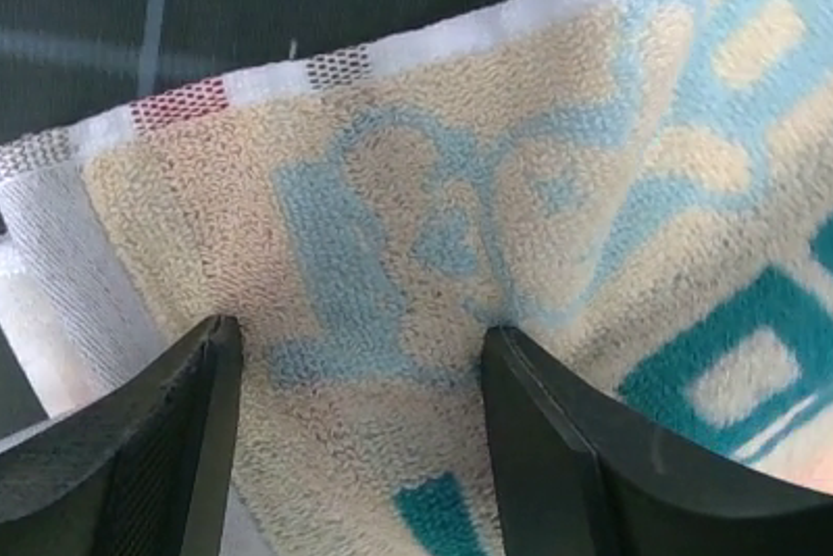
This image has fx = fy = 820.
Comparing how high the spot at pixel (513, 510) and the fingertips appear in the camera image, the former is lower.
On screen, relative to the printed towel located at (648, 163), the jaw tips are lower.
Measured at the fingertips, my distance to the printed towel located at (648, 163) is 0.061 m.
